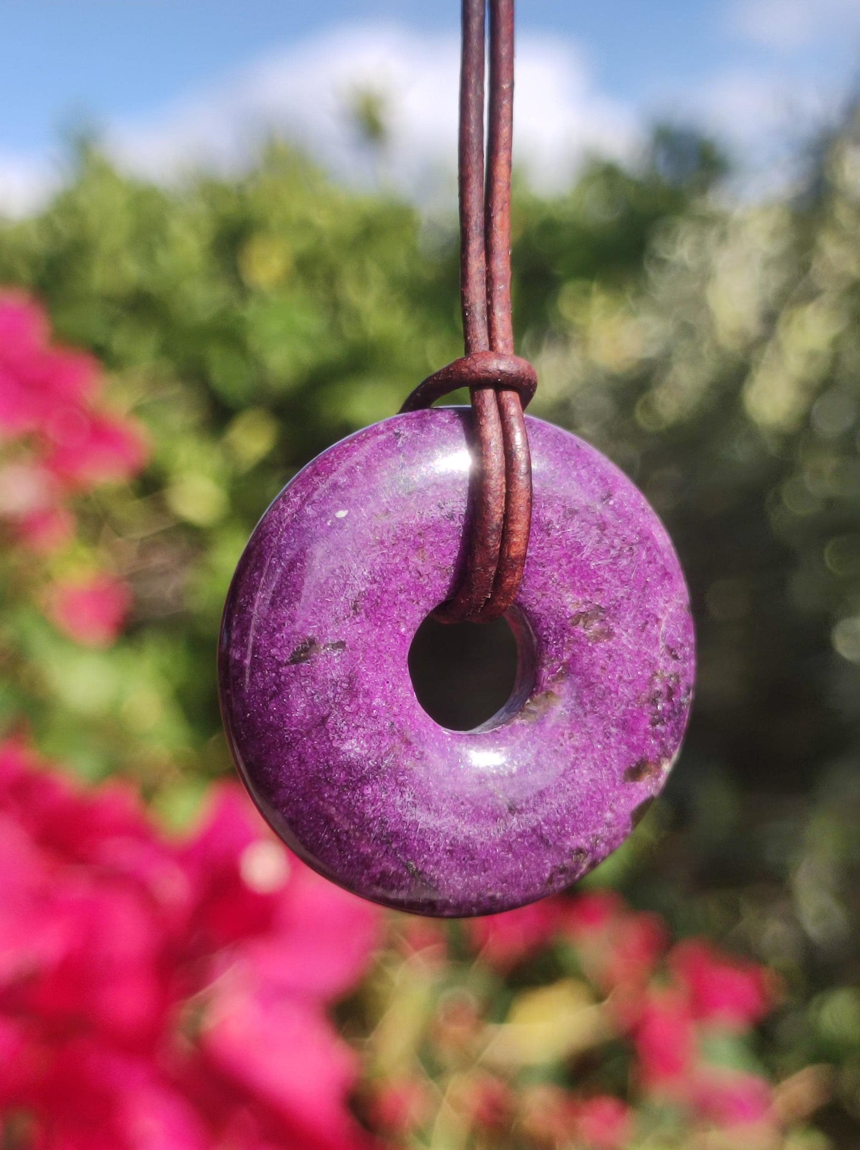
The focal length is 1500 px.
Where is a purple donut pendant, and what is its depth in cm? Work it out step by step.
Position in the image: (371, 712)
Edges: (384, 422), (519, 905)
Apparent size = √((519 − 384)² + (905 − 422)²) = 502 px
Physical size ≈ 3.0 cm
Distance = focal length × physical size ÷ apparent size = 1500 × 3.0 ÷ 502 = 9.0 cm
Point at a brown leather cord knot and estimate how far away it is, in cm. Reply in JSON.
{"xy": [476, 377], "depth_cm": 9.0}
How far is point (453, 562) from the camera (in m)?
0.091
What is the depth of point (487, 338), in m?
0.092
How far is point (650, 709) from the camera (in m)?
0.093
